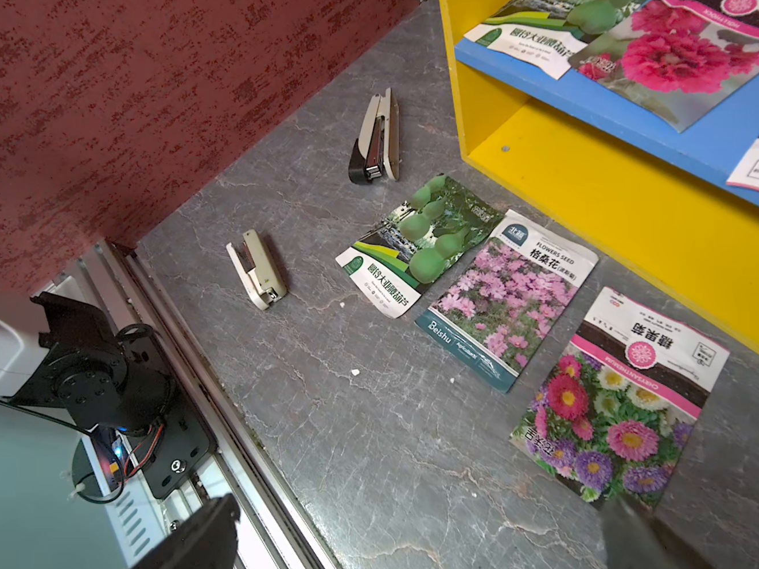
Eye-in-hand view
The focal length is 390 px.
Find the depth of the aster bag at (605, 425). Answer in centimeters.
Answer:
I'd say 33.0 cm.
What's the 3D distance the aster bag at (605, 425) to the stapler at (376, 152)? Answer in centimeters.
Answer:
It's about 39.7 cm.
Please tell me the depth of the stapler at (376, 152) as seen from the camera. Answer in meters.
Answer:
It's about 0.511 m away.
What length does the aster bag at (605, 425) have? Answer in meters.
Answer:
Roughly 0.169 m.
